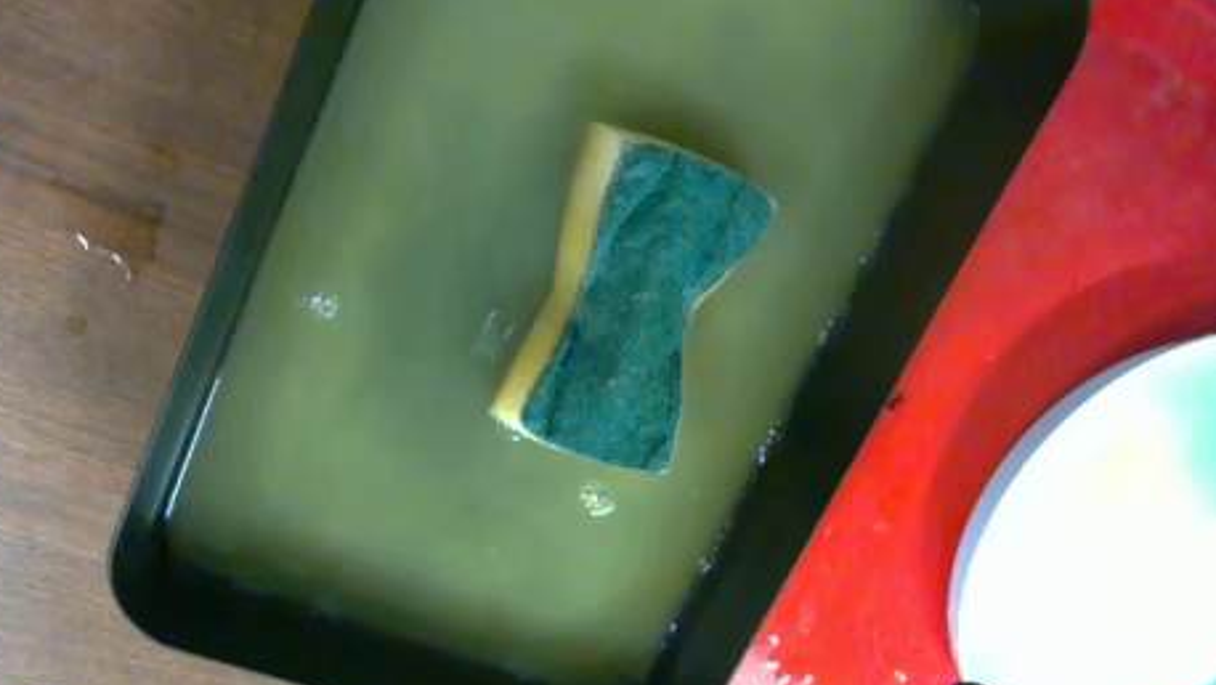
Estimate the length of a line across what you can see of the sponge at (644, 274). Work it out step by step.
True size ≈ 9.0 cm
Opposite edges: (582, 456), (687, 152)
Size in the image = √((687 − 582)² + (456 − 152)²) = 322 px
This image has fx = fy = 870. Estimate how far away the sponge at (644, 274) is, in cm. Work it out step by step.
Depth = focal length × true size / size in the image = 870 × 9.0 / 322 = 24.3 cm
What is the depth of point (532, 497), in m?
0.285
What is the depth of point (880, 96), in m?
0.265
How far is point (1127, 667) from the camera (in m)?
0.346
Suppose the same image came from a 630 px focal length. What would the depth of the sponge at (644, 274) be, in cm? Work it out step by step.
Depth = focal length × true size / size in the image = 630 × 9.0 / 322 = 17.6 cm
